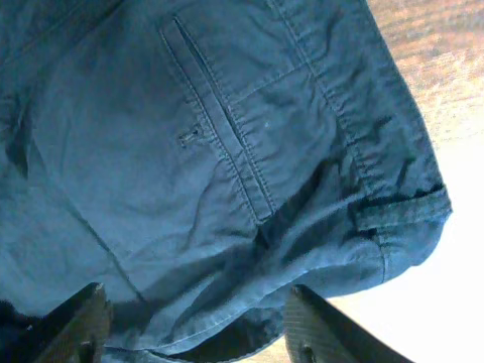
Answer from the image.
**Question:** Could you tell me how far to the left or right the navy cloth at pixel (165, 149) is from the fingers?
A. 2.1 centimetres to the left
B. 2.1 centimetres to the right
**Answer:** A.

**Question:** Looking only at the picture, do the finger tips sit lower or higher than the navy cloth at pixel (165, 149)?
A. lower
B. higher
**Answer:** A.

